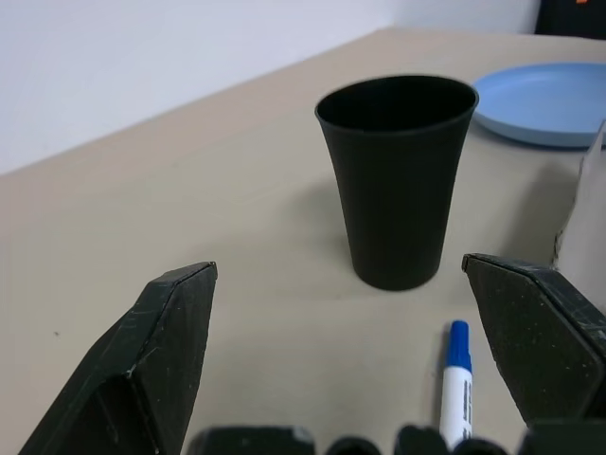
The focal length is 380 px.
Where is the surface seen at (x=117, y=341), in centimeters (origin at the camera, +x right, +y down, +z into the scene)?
(-3.2, 1.9, 6.3)

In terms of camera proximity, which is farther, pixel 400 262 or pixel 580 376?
pixel 400 262

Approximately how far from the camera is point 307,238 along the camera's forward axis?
0.272 meters

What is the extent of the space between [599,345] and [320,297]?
0.577 feet

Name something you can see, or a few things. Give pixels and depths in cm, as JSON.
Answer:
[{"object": "cup", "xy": [397, 179], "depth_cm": 17.5}]

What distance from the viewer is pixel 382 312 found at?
0.707ft

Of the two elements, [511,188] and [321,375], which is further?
[511,188]

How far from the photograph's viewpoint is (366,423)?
0.168 meters

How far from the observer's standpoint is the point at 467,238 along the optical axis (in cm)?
25.3

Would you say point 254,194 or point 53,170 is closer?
point 254,194

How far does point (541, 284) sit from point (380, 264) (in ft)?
0.464

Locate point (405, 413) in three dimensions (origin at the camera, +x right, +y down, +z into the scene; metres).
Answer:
(0.047, 0.085, 0.169)

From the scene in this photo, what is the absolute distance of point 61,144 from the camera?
0.511m

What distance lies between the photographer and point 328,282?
23.8 cm

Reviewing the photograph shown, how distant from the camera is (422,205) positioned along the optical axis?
0.188 meters

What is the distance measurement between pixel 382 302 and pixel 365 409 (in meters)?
0.066

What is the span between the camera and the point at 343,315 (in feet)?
0.713
